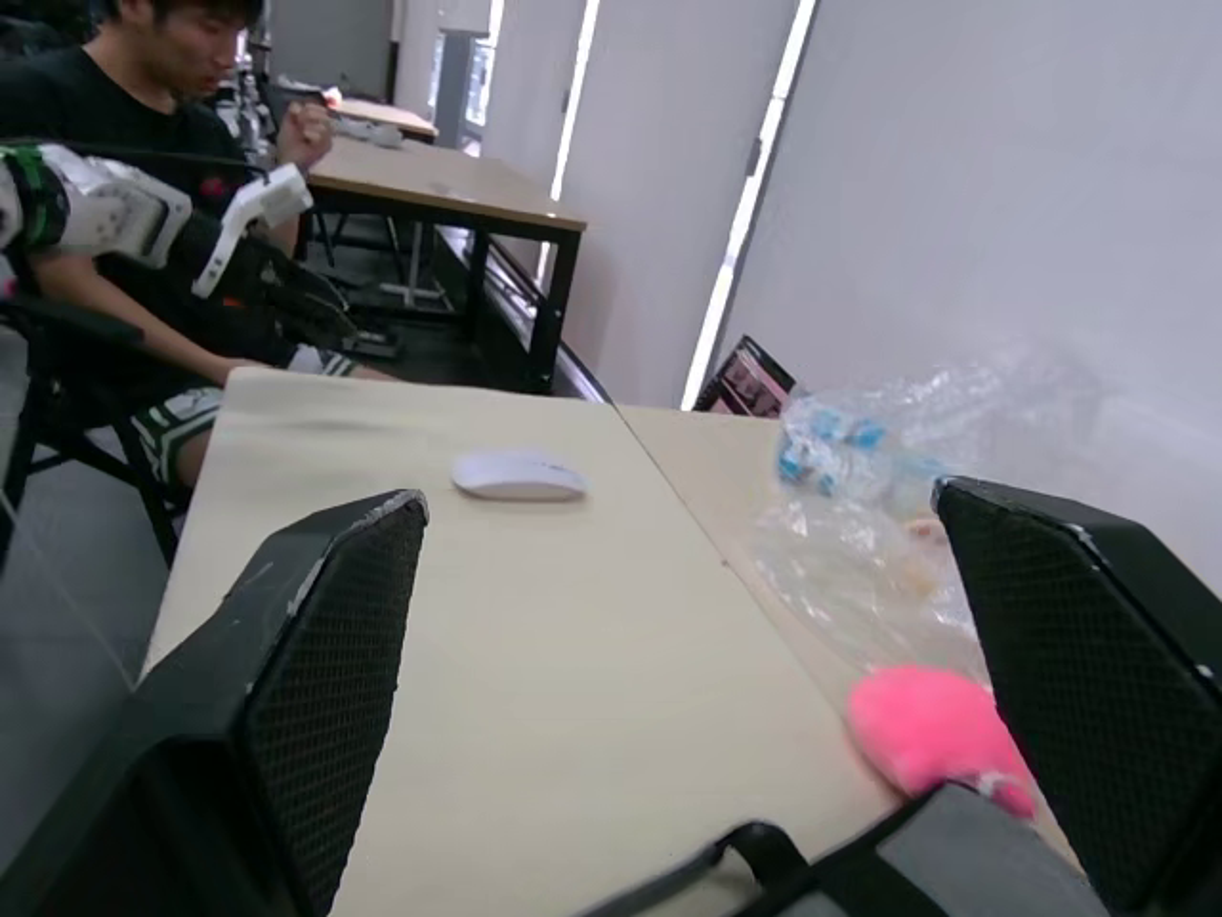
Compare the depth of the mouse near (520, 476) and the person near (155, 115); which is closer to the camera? It looks like the mouse is nearer.
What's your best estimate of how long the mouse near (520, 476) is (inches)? Maybe 4.4 in.
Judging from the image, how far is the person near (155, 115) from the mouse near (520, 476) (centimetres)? Close to 83.2 cm.
